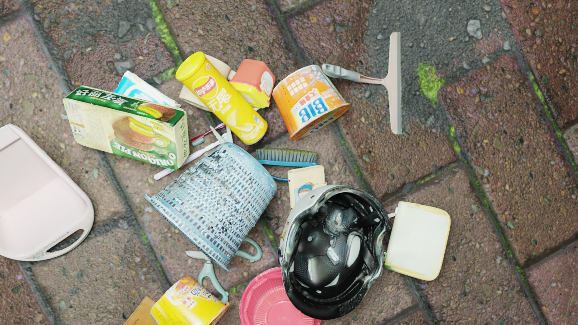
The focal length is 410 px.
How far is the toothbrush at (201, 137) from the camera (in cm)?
93.8
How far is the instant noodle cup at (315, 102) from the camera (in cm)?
89.7
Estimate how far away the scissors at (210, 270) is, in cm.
92.9
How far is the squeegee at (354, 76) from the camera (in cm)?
92.9
